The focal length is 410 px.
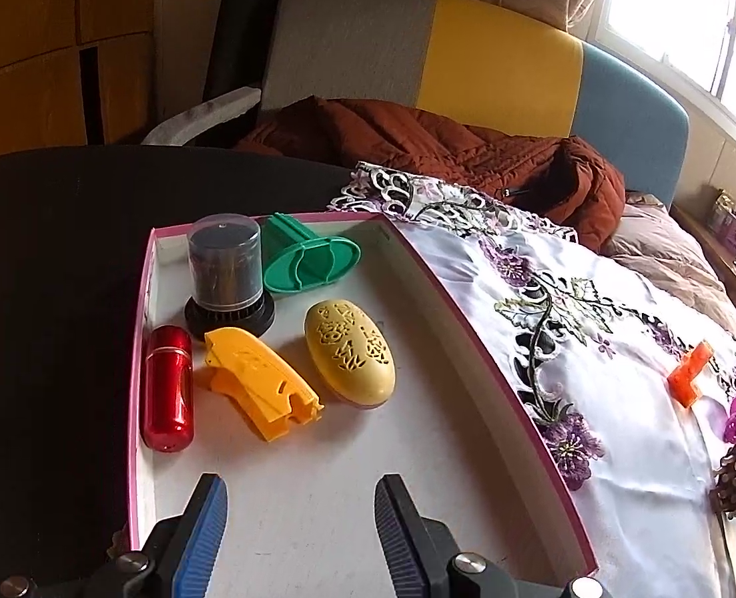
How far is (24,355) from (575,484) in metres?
0.36

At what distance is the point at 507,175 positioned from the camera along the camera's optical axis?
0.69 meters

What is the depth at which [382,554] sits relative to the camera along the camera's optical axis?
0.507 feet

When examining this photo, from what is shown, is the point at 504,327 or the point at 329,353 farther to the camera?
the point at 504,327

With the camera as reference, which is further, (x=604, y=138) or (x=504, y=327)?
(x=604, y=138)

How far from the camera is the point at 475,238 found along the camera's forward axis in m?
0.41

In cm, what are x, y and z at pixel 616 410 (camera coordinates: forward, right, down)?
(26.7, 19.5, 7.4)

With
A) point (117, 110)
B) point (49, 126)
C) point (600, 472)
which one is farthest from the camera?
point (117, 110)

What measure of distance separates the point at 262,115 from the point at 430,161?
1.658 ft

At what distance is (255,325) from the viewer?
0.24 meters

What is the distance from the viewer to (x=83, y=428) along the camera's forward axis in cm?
17.2

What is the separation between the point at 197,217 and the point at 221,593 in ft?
1.04

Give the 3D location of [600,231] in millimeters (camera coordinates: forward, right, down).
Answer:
(668, 430, -141)

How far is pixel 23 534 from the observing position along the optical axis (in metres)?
0.12

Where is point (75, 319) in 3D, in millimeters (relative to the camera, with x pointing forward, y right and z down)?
(231, -199, 6)

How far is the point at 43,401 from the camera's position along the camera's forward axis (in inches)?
6.97

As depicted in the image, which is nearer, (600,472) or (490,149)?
(600,472)

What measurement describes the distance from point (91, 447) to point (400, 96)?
95.1 centimetres

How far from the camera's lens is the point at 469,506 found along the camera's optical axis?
0.18 m

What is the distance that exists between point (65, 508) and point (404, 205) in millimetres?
390

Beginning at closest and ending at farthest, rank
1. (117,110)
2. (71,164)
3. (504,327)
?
(504,327) < (71,164) < (117,110)

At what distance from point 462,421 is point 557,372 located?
0.11 meters

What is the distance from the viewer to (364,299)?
0.954ft
